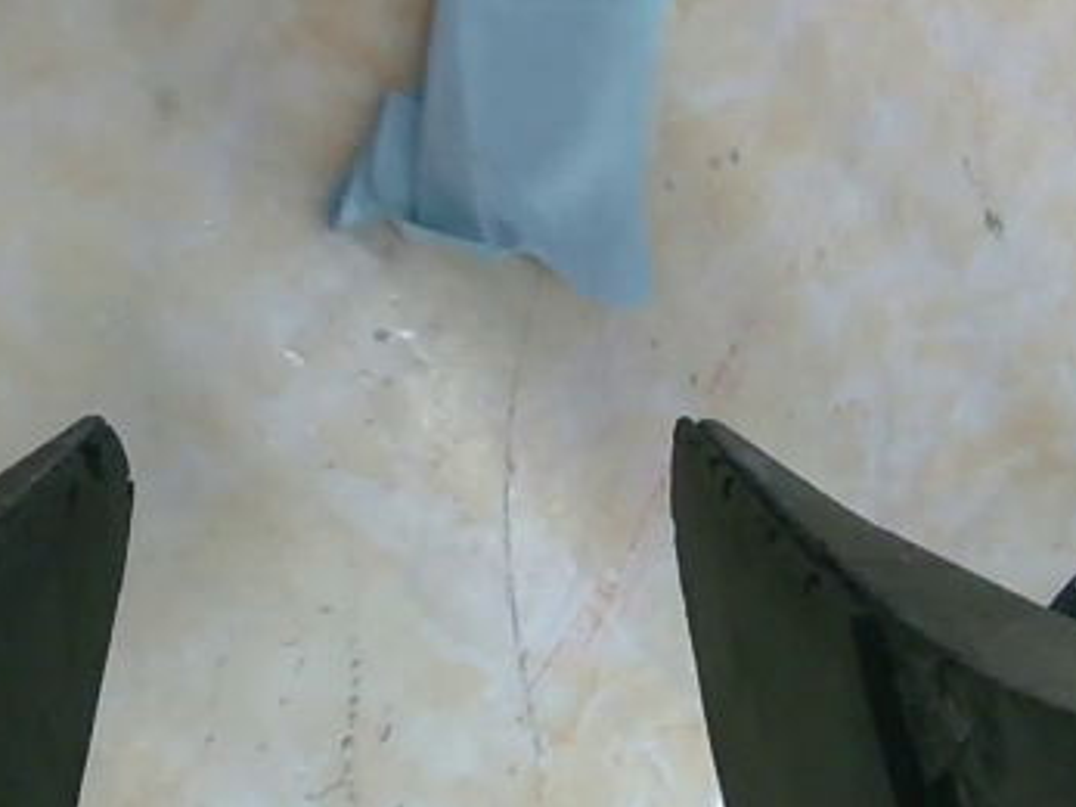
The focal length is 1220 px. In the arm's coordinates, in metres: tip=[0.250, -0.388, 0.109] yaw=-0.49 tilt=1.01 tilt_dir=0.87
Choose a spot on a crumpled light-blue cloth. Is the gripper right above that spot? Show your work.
Crumpled light-blue cloth: at (550, 1)
Going straight down, the gripper lands at: (265, 445)
Offset right in the picture ≈ 0.056 m
Offset up in the picture ≈ 0.089 m
Picture right, in the arm's axes = (cos(yaw), sin(yaw)) = (cos(-0.49), sin(-0.49)) = (0.882, -0.471)
Picture up, in the arm's axes = (-sin(yaw), cos(yaw)) = (0.471, 0.882)
Move = offset right × picture right + offset up × picture up = 0.056 × (0.882, -0.471) + 0.089 × (0.471, 0.882) = (0.091, 0.052) m
Target = tip + move = (0.250, -0.388) + (0.091, 0.052) = (0.341, -0.336) m
Distance to move = √(0.091² + 0.052²) = 0.105 m
Lined up (within 0.02 m)? 0.105 ≥ 0.02, so no
